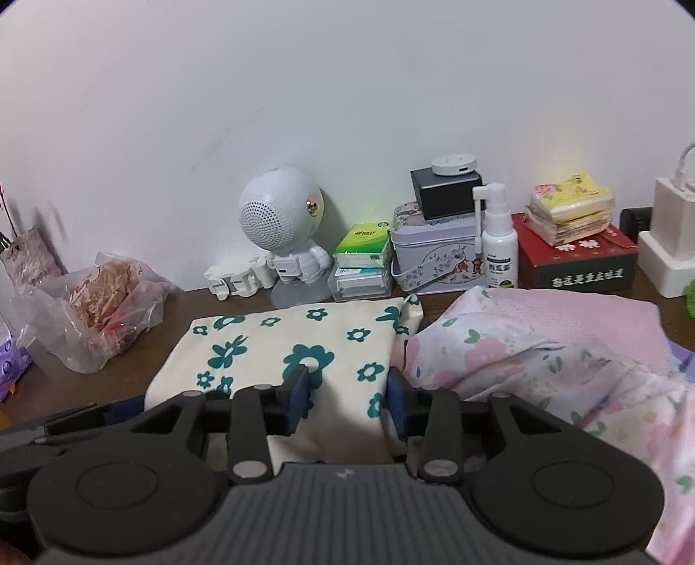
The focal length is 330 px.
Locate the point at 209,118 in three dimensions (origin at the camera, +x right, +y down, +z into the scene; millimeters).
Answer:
(-154, -186, 310)

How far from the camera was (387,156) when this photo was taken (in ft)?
0.97

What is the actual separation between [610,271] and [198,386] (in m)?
0.30

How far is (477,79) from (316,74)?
0.488 feet

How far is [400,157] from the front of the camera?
0.963ft

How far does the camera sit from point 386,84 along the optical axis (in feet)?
0.84

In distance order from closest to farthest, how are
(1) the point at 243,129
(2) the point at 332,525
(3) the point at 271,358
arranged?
(2) the point at 332,525 → (3) the point at 271,358 → (1) the point at 243,129

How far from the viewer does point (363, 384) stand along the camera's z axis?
0.461ft

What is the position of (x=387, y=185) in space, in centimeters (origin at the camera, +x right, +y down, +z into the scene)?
(4.0, -9.6, 31.2)

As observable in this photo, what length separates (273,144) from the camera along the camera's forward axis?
31.6 centimetres

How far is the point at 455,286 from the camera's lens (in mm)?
264

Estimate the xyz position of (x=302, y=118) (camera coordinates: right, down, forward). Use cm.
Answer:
(-4.4, -16.3, 29.3)

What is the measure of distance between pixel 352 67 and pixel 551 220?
0.22m

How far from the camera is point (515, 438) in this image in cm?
6.1

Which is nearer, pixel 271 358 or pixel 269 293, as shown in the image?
pixel 271 358

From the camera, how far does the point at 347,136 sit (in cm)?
29.4

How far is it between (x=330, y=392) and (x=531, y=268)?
0.577ft

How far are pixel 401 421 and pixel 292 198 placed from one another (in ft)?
0.76

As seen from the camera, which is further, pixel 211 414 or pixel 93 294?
pixel 93 294

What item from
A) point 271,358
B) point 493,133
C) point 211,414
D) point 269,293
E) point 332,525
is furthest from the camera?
point 269,293

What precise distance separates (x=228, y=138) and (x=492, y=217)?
0.927 ft

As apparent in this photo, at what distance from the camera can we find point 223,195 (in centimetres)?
36.2

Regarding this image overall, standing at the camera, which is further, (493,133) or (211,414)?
(493,133)
